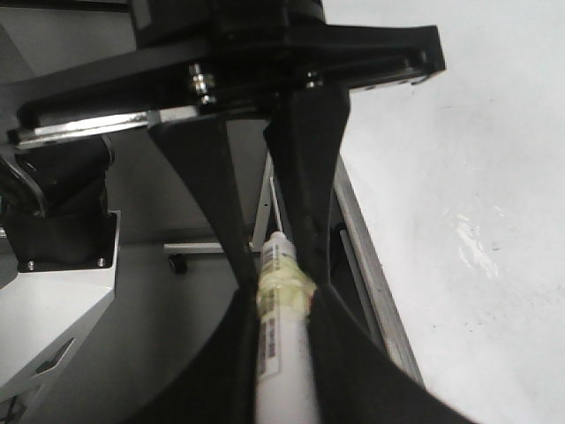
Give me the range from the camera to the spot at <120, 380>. approximately 112.4 cm
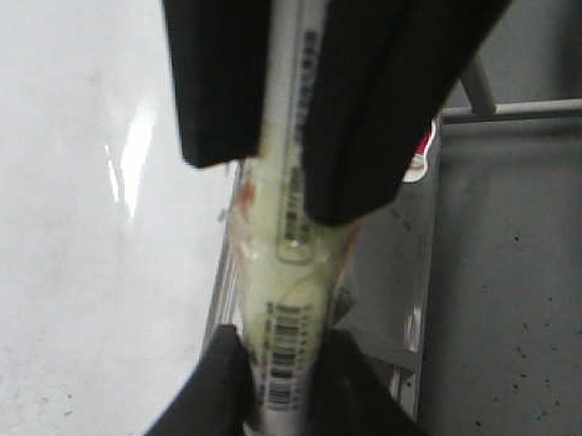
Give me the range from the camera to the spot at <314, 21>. approximately 7.7 cm
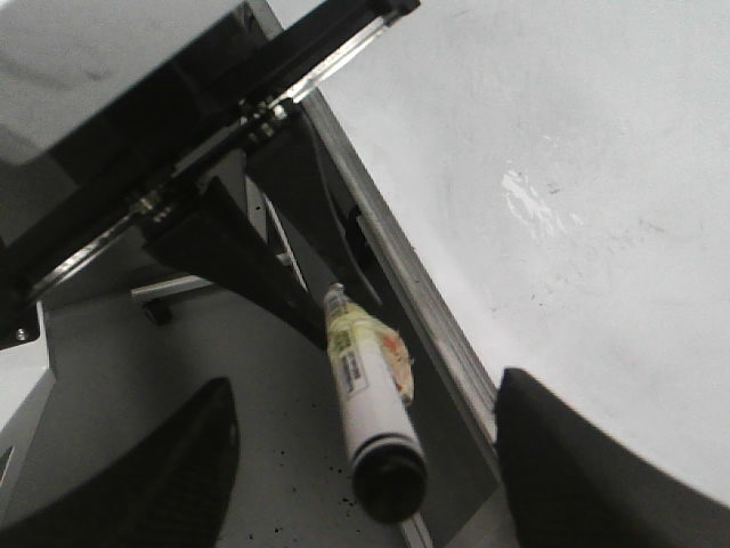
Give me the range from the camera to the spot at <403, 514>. approximately 9.7 cm
